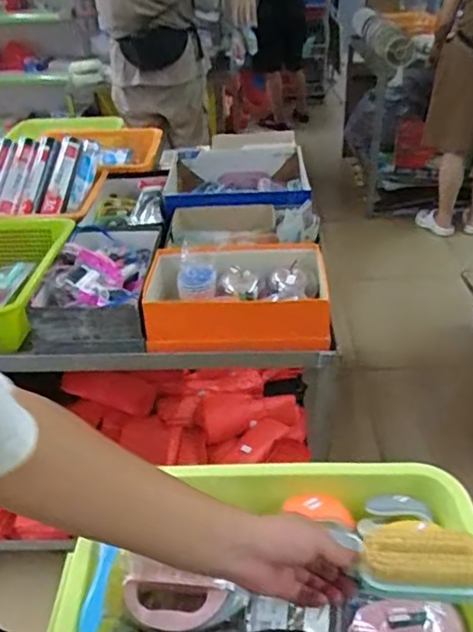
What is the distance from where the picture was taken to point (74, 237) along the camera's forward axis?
1.243m

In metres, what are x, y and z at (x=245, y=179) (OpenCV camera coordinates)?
(0.023, -0.373, 1.537)

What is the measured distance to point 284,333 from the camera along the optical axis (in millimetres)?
961

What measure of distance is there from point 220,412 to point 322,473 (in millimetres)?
803

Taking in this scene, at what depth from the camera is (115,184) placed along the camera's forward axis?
5.020 feet

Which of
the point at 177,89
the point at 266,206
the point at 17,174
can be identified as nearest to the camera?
the point at 266,206

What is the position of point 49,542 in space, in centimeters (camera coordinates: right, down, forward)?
(-44.3, 53.4, 136.1)

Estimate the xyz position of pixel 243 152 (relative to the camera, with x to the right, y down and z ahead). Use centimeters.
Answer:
(2.0, -46.5, 160.3)

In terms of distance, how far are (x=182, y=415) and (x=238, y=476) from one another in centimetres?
78.5

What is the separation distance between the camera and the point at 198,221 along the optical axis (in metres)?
1.320

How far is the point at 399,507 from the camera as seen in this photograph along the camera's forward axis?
2.498 feet

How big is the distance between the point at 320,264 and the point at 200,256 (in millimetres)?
239

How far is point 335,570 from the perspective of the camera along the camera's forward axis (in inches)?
23.24

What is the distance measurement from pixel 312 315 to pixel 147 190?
741 mm

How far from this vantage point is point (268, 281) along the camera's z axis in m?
1.090

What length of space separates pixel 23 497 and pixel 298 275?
732mm

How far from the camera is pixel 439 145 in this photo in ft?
8.555

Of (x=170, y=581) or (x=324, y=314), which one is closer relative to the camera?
(x=170, y=581)

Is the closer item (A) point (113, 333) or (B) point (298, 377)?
(A) point (113, 333)

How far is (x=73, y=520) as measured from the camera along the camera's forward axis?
1.586ft

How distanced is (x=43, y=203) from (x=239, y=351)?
26.91 inches

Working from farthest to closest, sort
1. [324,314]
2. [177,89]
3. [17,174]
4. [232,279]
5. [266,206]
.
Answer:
[177,89]
[17,174]
[266,206]
[232,279]
[324,314]
